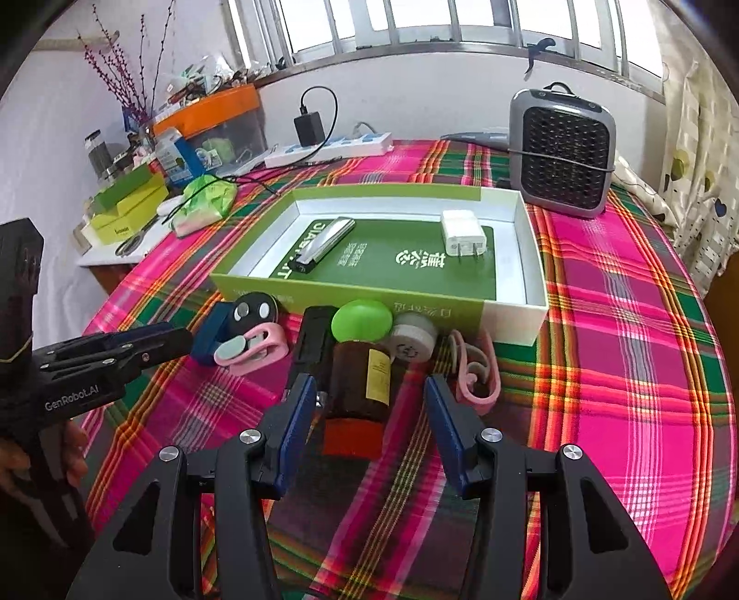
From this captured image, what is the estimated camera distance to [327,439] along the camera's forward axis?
11.8cm

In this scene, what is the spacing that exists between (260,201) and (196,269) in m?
0.151

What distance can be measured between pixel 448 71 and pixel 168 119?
673 millimetres

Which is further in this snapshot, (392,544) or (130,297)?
(130,297)

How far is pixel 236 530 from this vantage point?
4.2 cm

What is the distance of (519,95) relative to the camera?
0.189 metres

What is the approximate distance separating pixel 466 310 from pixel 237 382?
151 millimetres

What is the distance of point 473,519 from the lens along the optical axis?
0.098m

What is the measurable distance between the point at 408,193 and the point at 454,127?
43.8cm

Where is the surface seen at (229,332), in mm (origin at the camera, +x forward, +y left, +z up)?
(193, 102, -17)

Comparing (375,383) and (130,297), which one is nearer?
(375,383)

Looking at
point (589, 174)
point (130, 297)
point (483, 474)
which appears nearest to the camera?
point (483, 474)

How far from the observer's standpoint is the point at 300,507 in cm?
11.5

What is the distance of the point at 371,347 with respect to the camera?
0.138 meters

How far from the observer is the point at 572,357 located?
0.140m

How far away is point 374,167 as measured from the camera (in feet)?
1.281

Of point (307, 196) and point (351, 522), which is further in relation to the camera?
point (307, 196)

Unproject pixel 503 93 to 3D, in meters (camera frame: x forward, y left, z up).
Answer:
(0.428, -0.294, 0.467)

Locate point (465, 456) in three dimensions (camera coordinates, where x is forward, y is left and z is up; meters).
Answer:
(0.071, -0.028, -0.042)

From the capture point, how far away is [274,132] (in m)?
0.652

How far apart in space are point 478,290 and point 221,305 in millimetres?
196

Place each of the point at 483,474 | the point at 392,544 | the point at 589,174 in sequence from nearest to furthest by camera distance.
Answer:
the point at 483,474 → the point at 392,544 → the point at 589,174

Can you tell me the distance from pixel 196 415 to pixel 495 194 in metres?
0.300
